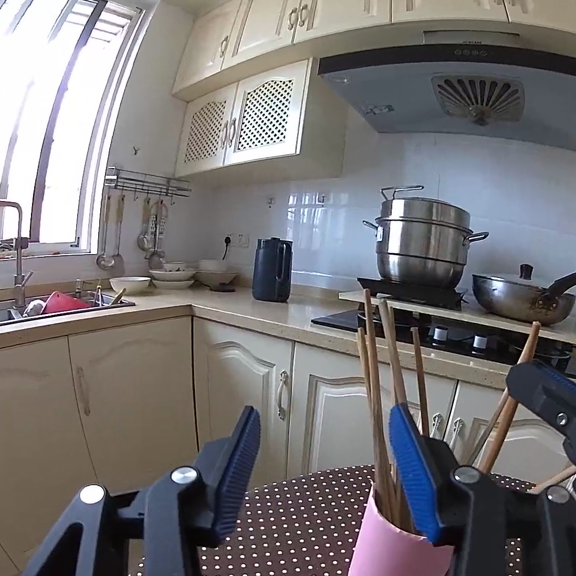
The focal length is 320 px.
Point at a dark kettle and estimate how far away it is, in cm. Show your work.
Pixel: (272, 269)
Edge pixels: (253, 267), (291, 271)
Apparent size = sqrt((291 - 253)**2 + (271 - 267)**2) = 38 px
Physical size ~ 13.9 cm
Distance = focal length * physical size / apparent size = 320 * 13.9 / 38 = 117.1 cm
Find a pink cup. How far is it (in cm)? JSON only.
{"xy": [394, 563], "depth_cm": 17.3}
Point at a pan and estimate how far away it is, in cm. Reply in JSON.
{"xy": [523, 298], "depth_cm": 66.0}
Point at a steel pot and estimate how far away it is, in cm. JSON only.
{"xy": [426, 243], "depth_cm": 80.3}
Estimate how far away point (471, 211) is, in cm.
104.6
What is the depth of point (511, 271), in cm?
100.8
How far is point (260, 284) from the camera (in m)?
1.141
